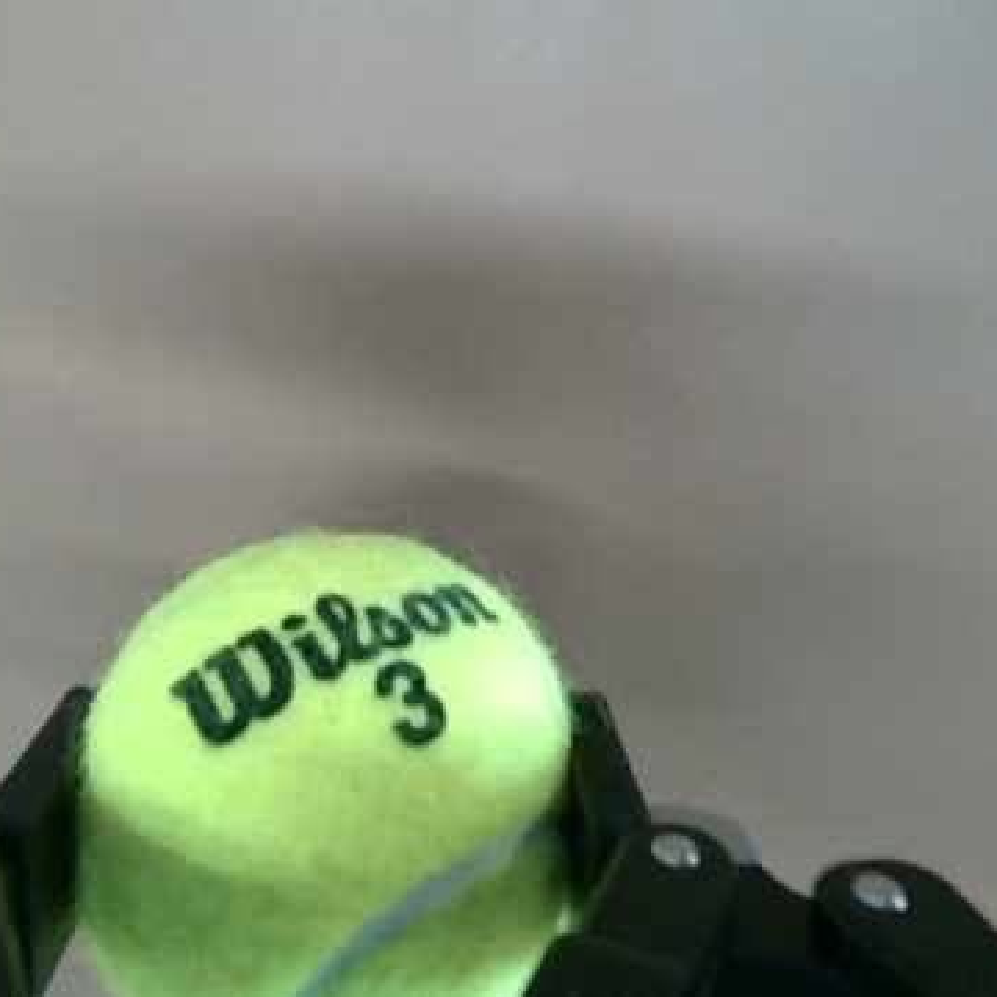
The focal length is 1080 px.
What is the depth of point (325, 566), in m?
0.140
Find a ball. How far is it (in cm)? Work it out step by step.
Position in the image: (330, 729)
Endpoints: (81, 772), (563, 772)
Span in pixels = 563 - 81 = 482 px
True span: about 5.8 cm
Distance from the camera = focal length * true span / span in pixels = 1080 * 5.8 / 482 = 13.0 cm
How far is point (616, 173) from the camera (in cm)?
21.0
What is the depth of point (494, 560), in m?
0.231
